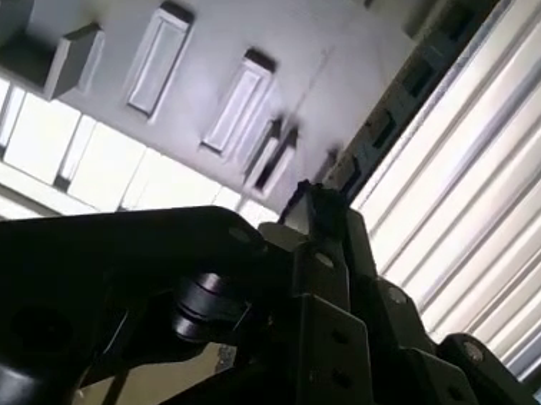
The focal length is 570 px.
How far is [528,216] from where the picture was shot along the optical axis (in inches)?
13.23

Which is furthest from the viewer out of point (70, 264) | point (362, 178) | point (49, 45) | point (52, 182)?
point (52, 182)

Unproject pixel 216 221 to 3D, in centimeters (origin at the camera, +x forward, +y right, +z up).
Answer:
(11.1, -1.0, -0.4)

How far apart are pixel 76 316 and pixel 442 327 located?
34.0 centimetres

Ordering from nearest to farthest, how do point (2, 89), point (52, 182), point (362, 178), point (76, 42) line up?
point (362, 178) → point (76, 42) → point (2, 89) → point (52, 182)

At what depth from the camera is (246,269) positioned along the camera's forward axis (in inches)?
4.11

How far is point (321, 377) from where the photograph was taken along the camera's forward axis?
77 mm

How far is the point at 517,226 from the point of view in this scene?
0.339 metres

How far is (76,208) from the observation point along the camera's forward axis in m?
0.355

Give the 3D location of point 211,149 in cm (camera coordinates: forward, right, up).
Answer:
(31.4, -3.2, 2.8)

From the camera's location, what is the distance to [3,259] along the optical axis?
0.256ft

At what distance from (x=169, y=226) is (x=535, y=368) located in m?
0.368

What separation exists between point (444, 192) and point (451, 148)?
28 mm

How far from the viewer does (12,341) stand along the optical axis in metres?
0.067

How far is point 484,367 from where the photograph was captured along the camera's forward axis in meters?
0.104

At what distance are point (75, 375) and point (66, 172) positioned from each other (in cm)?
29.6

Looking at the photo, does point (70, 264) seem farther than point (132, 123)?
No

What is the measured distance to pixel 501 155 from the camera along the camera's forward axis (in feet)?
1.054

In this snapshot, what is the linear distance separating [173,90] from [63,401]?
0.841ft

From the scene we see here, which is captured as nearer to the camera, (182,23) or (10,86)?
(182,23)

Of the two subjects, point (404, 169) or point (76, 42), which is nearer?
point (76, 42)

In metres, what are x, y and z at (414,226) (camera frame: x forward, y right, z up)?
(0.344, 0.089, -0.015)

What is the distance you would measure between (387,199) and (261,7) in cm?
12.9
